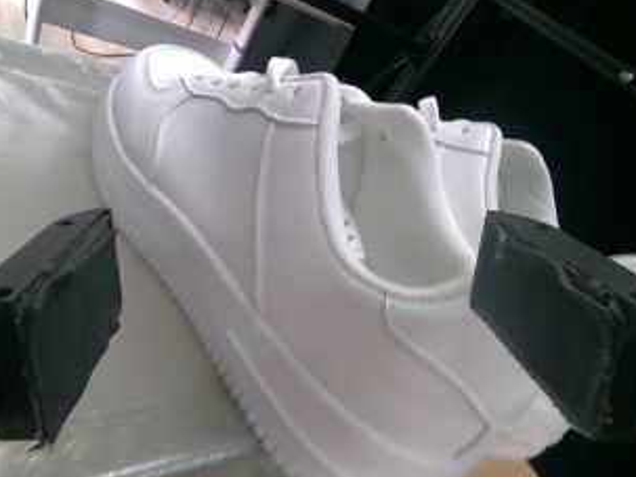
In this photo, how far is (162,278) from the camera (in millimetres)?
195

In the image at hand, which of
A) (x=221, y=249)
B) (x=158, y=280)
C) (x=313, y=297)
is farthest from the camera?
(x=158, y=280)

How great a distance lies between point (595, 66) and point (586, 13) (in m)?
0.158

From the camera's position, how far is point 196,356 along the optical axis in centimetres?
18.0

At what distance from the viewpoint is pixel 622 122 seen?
4.089ft

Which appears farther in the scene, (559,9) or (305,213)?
(559,9)

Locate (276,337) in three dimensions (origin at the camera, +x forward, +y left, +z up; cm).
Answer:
(15.5, 1.5, -3.4)

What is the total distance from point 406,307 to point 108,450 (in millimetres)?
103

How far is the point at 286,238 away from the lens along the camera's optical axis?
153 millimetres

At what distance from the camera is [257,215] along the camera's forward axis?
0.527 ft

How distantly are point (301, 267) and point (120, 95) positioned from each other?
0.461ft

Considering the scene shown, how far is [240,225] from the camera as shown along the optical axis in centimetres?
16.6

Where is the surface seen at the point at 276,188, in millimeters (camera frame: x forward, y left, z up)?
(157, 15, 17)

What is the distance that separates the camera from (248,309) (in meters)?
0.161

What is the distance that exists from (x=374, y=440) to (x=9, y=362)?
0.360 feet

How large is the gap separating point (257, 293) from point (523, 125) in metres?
1.466

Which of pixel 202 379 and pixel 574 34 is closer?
pixel 202 379

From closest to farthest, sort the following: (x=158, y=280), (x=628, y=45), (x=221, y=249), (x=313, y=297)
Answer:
(x=313, y=297) < (x=221, y=249) < (x=158, y=280) < (x=628, y=45)

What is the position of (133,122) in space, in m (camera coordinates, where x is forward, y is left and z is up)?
(0.207, 0.087, 0.054)

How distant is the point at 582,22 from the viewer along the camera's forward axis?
1.302 metres

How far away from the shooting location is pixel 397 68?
5.570 feet

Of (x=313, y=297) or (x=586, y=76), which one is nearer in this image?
(x=313, y=297)

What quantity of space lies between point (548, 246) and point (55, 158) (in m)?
0.220
